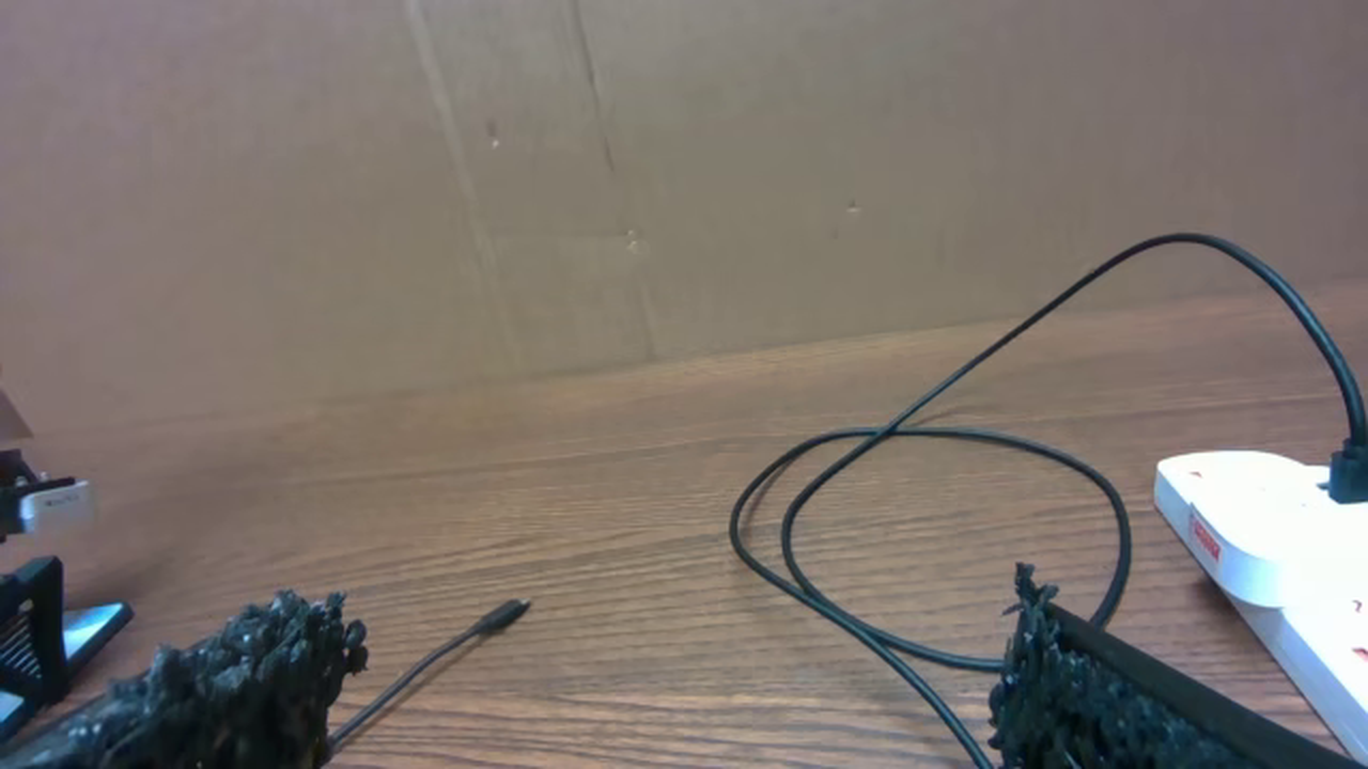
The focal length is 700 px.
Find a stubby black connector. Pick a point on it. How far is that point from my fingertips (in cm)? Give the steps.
Where the fingertips would meet: at (676, 636), depth ≈ 9.5 cm
Stubby black connector: at (1351, 460), depth ≈ 26.6 cm
Ahead = object depth - fingertip depth = 26.6 - 9.5 = 17.1 cm
Right of the fingertips ≈ 26.1 cm
Down from the fingertips ≈ -0.4 cm
Straight-line distance = √(ahead² + right² + down²) = √(17.1² + 26.1² + (-0.4)²) = 31.2 cm
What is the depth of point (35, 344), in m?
0.79
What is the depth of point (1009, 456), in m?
0.42
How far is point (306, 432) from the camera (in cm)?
68.6
